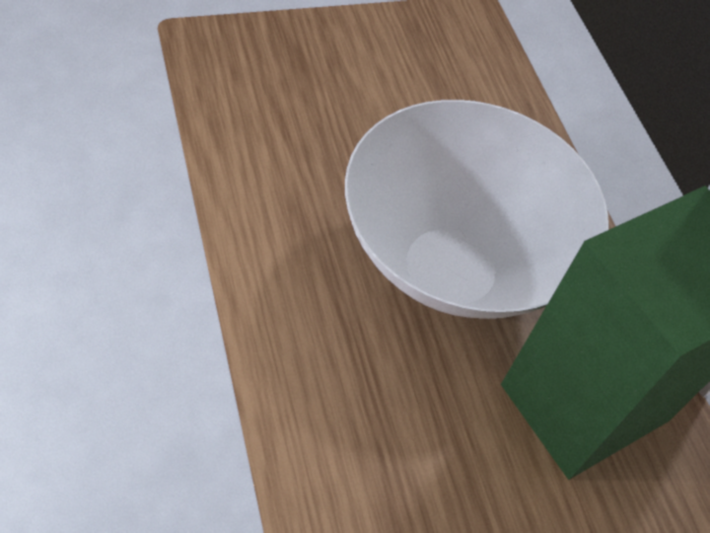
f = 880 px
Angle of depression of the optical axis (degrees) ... 55°
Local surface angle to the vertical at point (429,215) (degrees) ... 42°
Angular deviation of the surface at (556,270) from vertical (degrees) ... 35°
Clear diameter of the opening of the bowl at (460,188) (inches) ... 6.5 inches
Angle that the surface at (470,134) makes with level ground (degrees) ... 61°
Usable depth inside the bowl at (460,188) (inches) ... 3.0 inches
